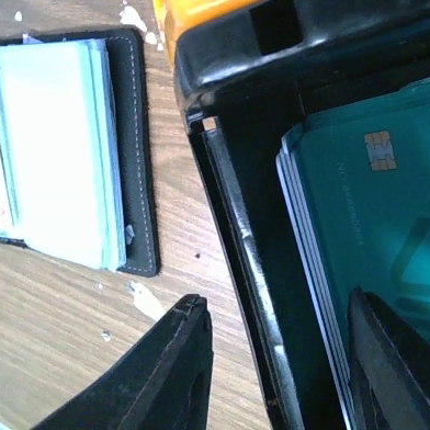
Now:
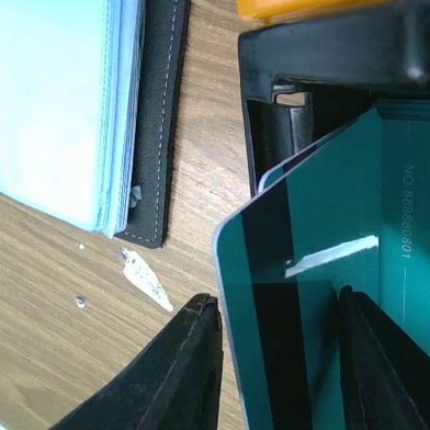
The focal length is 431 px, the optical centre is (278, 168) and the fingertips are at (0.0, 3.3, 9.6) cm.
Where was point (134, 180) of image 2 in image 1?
[126, 220]
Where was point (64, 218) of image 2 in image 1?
[82, 263]
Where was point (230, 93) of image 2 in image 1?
[184, 136]
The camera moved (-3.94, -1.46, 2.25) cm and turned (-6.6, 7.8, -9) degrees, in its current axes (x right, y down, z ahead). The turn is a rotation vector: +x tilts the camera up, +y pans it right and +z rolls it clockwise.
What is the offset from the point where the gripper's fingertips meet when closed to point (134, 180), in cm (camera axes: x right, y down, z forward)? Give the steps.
Match in image 1: (126, 220)
Lens distortion: small
Without the rotation = (126, 220) rotated by (6.6, -7.8, 9) degrees = (54, 141)
Shift in x = 54 - 134 = -80 px
Pixels from centre = 54 - 278 = -224 px
Depth = (focal length · move right - pixels from centre · move ahead) / shift = (431 · (-3.94) - (-224) · 2.25) / (-80) = (-1698.14 - (-504)) / (-80) = -1194.14 / (-80) = 14.9 cm
Right of the camera = (x - centre x) · depth / focal length = (134 - 278) · 14.9 / 431 = -5.0 cm
Down from the camera = (y - centre y) · depth / focal length = (180 - 168) · 14.9 / 431 = 0.4 cm
From the fingertips = (right, down, depth) - fingertips = (-5.0, 0.4, 14.9) - (0.0, 3.3, 9.6) = (-5.0, -2.9, 5.3) cm
Would the fingertips close on that exact spot? no
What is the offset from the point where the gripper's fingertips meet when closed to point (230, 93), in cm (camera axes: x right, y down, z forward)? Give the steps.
Match in image 1: (184, 136)
Lens distortion: small
Without the rotation = (184, 136) rotated by (6.6, -7.8, 9) degrees = (129, 63)
Shift in x = 129 - 230 = -101 px
Pixels from centre = 129 - 278 = -149 px
Depth = (focal length · move right - pixels from centre · move ahead) / shift = (431 · (-3.94) - (-149) · 2.25) / (-101) = (-1698.14 - (-335.25)) / (-101) = -1362.89 / (-101) = 13.5 cm
Right of the camera = (x - centre x) · depth / focal length = (230 - 278) · 13.5 / 431 = -1.5 cm
Down from the camera = (y - centre y) · depth / focal length = (93 - 168) · 13.5 / 431 = -2.3 cm
From the fingertips = (right, down, depth) - fingertips = (-1.5, -2.3, 13.5) - (0.0, 3.3, 9.6) = (-1.5, -5.6, 3.9) cm
Would the fingertips close on that exact spot? no
